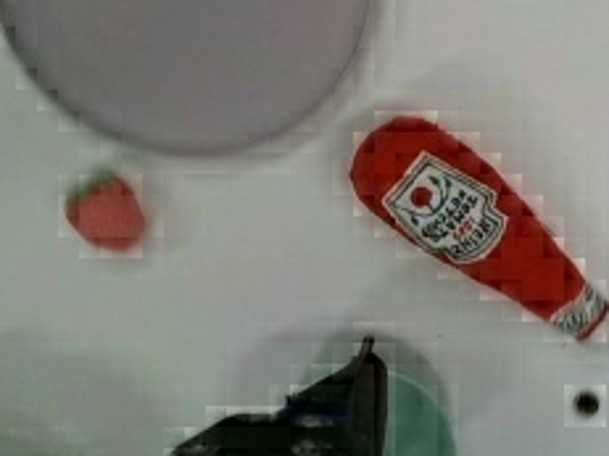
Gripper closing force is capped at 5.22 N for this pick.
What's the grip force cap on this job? The closing force is capped at 5.22 N.
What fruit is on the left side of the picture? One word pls Strawberry
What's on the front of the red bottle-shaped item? It has a white label with a dark border, printed text and a small red round picture.
What's the depth to point x=114, y=351? Around 568 mm.
Report the depth value at the Ketchup at x=467, y=225. Around 513 mm.
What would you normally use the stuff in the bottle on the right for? It's a condiment, normally put on food like fries or burgers.
Range to point x=547, y=270? Around 513 mm.
